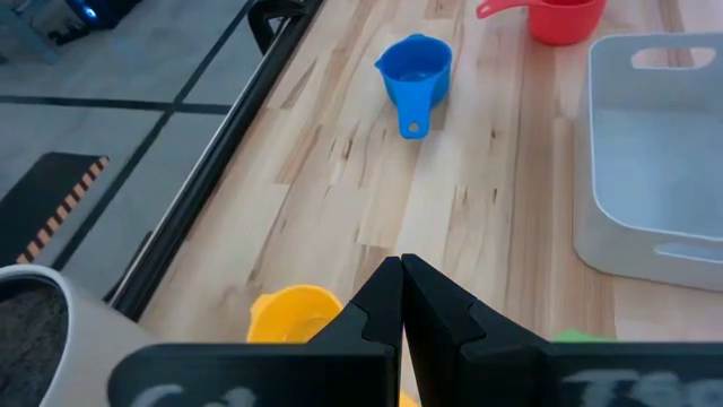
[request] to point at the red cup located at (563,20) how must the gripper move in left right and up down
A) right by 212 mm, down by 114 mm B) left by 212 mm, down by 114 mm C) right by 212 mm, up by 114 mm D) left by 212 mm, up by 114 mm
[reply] C) right by 212 mm, up by 114 mm
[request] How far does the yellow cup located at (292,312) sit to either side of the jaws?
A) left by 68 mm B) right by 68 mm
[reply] A) left by 68 mm
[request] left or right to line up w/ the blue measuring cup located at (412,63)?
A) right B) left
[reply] A) right
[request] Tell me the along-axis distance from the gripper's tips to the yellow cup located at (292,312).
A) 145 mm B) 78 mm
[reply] A) 145 mm
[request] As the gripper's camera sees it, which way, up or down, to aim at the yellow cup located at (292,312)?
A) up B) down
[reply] B) down
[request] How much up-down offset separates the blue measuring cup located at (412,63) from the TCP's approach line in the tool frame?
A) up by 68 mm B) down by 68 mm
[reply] A) up by 68 mm
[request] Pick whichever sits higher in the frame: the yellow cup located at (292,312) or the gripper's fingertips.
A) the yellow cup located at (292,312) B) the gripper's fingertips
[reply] B) the gripper's fingertips
